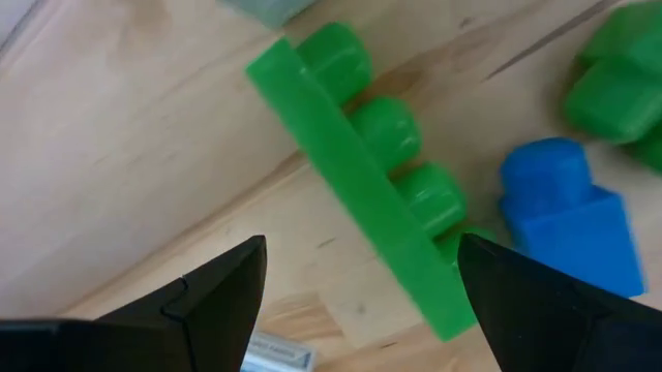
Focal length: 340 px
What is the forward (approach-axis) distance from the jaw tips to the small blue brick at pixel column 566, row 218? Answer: 0.6 centimetres
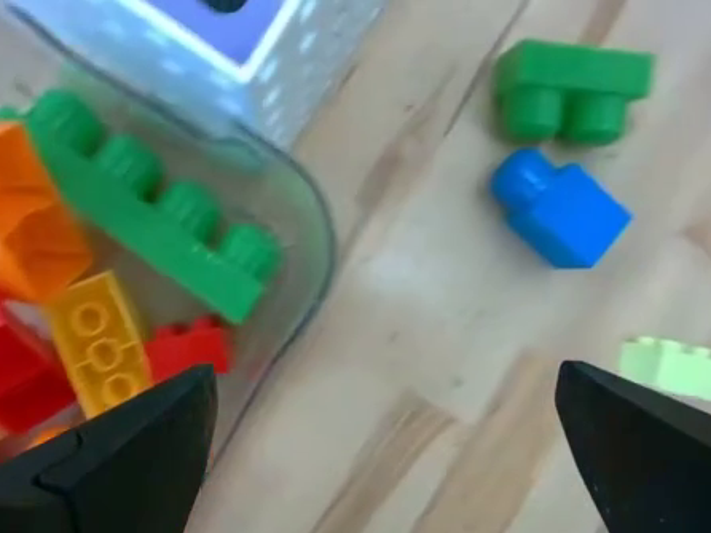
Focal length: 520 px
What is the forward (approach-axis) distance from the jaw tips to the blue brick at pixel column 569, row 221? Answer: 13.0 centimetres
